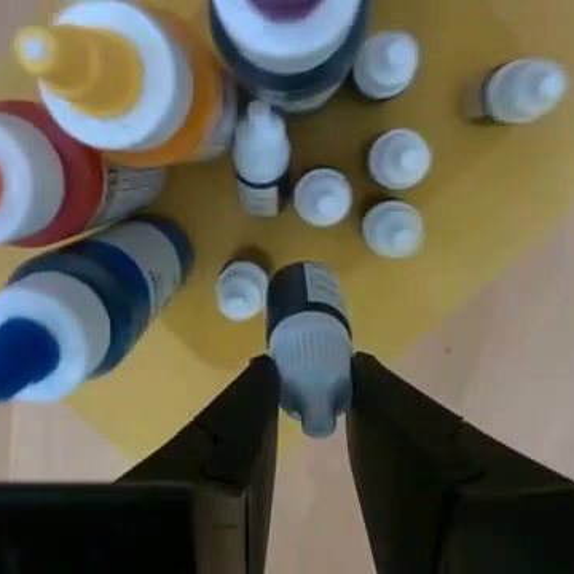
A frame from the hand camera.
**Question:** How far is the tiny dropper bottle near x=310, y=327 from me, looking through this camera (centimetres)? Just the number.
**Answer:** 9.9

**Question:** What is the distance between the camera and the tray near x=518, y=208 (centimetres)? Just the number.
**Answer:** 19.0

**Question:** How wide is the tiny dropper bottle near x=310, y=327 where the fingers would close on it (centimetres)? Just the number.
**Answer:** 1.6

**Question:** What's the as-the-crow-flies distance from the tiny dropper bottle near x=310, y=327 to the tray near x=518, y=208 (centimetres)? Just the number.
**Answer:** 13.0

